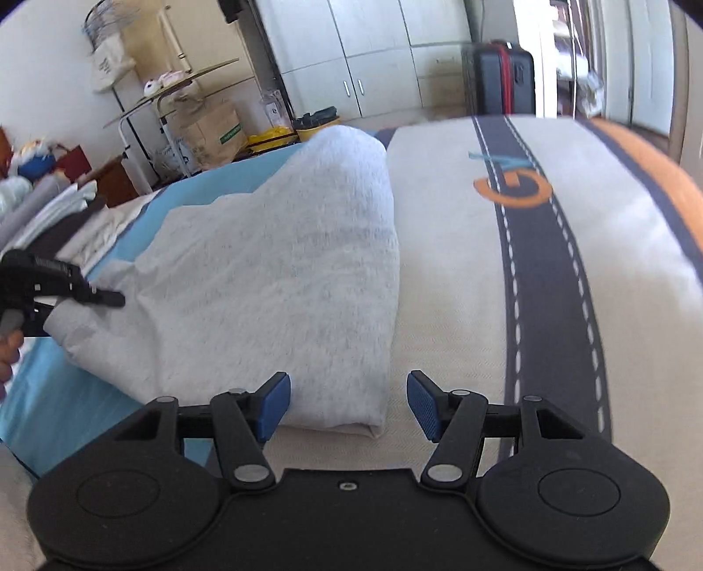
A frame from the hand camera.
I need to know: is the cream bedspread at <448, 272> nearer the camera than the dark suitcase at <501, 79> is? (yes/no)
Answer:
yes
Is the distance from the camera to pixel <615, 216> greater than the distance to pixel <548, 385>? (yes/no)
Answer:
yes
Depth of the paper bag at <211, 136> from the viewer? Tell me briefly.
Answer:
The camera is separated from the paper bag at <211, 136> by 1381 millimetres.
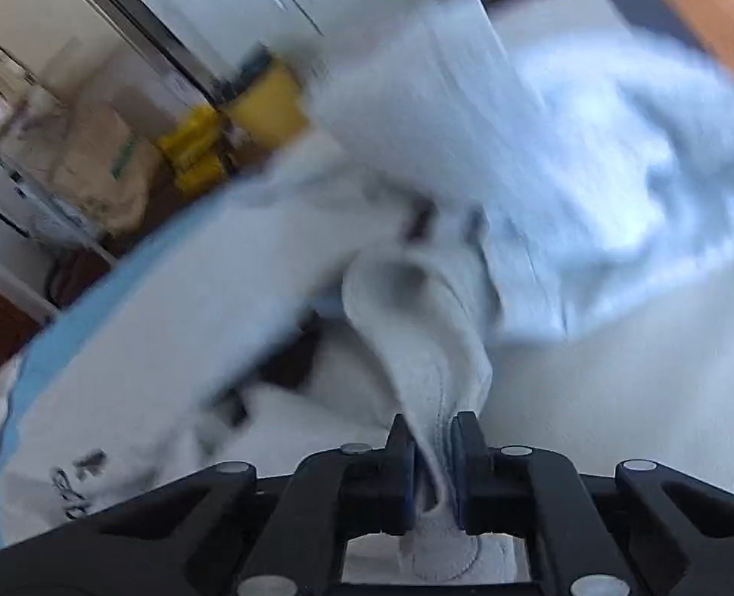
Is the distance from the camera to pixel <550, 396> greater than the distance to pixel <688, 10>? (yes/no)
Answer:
no
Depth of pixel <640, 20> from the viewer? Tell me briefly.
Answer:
The camera is separated from pixel <640, 20> by 270 millimetres.
